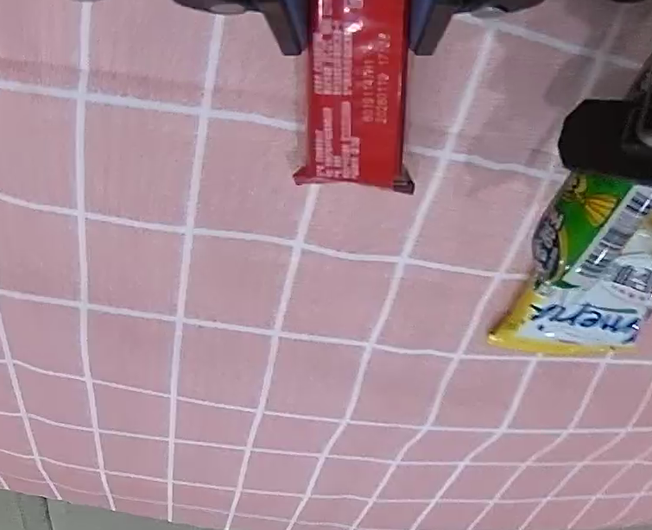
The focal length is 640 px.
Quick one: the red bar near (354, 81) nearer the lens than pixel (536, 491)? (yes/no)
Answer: yes
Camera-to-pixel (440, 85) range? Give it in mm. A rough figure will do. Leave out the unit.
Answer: 182
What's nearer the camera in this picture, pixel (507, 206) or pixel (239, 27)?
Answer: pixel (239, 27)
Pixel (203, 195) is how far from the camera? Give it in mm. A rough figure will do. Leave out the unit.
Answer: 206
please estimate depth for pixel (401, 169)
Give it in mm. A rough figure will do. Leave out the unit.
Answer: 157
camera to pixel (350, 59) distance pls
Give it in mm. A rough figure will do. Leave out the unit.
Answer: 136
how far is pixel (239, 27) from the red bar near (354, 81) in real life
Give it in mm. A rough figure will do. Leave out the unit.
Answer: 48
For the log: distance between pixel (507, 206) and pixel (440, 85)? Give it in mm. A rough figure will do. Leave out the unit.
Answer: 54
